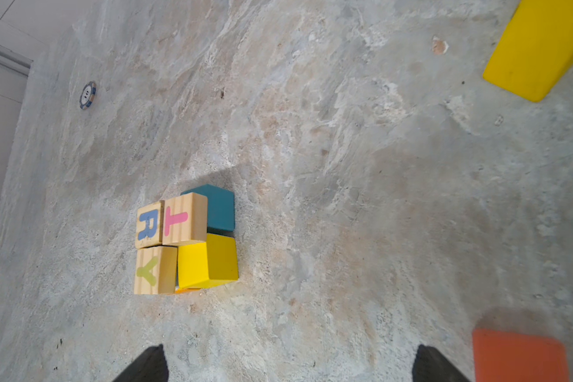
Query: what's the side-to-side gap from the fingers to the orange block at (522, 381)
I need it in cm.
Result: It comes to 9.2 cm right.
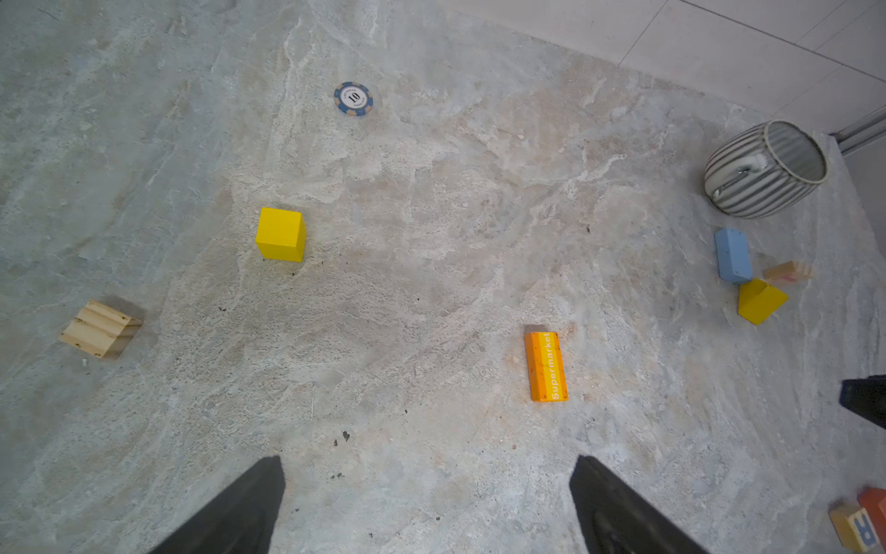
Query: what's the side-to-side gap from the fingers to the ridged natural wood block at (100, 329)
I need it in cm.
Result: It comes to 22.4 cm left.
